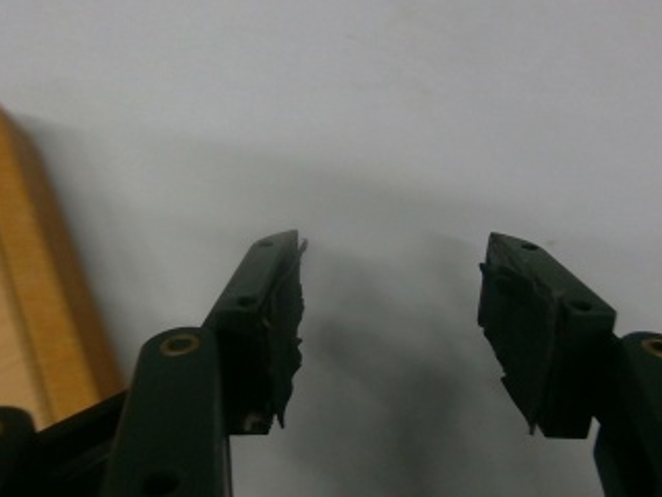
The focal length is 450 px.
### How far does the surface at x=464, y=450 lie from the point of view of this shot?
The photo places the surface at x=464, y=450 at a depth of 11.9 centimeters.

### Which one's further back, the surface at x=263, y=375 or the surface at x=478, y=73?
In terms of distance to the camera, between the surface at x=263, y=375 and the surface at x=478, y=73 the larger belongs to the surface at x=478, y=73.

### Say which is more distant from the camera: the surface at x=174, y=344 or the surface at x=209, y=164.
Checking the surface at x=174, y=344 against the surface at x=209, y=164, the farther from the camera turns out to be the surface at x=209, y=164.

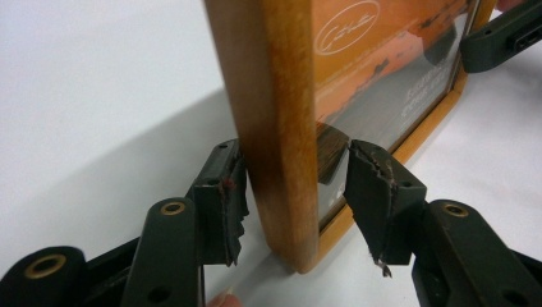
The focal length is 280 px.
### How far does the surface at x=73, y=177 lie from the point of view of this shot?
The photo places the surface at x=73, y=177 at a depth of 13.2 centimeters.

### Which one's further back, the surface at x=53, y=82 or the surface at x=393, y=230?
In terms of distance to the camera, between the surface at x=53, y=82 and the surface at x=393, y=230 the larger belongs to the surface at x=53, y=82.

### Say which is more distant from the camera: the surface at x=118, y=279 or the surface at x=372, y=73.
Checking the surface at x=118, y=279 against the surface at x=372, y=73, the farther from the camera turns out to be the surface at x=372, y=73.

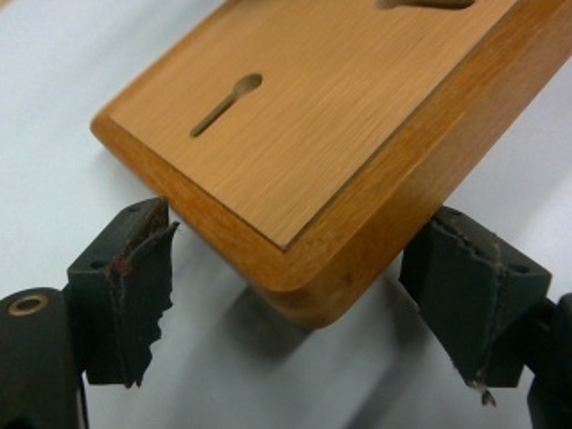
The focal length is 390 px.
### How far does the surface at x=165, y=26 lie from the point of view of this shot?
The photo places the surface at x=165, y=26 at a depth of 19.4 centimeters.

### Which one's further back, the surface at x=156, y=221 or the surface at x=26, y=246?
In terms of distance to the camera, between the surface at x=156, y=221 and the surface at x=26, y=246 the larger belongs to the surface at x=26, y=246.

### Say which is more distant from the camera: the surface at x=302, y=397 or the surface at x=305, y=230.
Checking the surface at x=302, y=397 against the surface at x=305, y=230, the farther from the camera turns out to be the surface at x=302, y=397.

